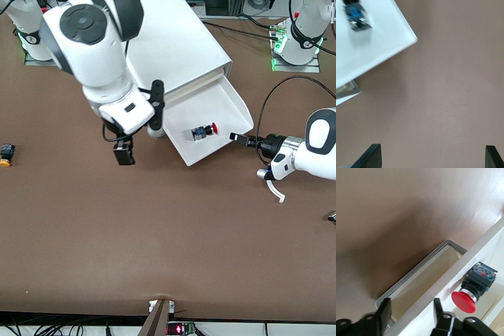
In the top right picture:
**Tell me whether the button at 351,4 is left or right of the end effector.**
Left, I think.

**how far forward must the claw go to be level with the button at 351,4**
Roughly 15.8 cm.

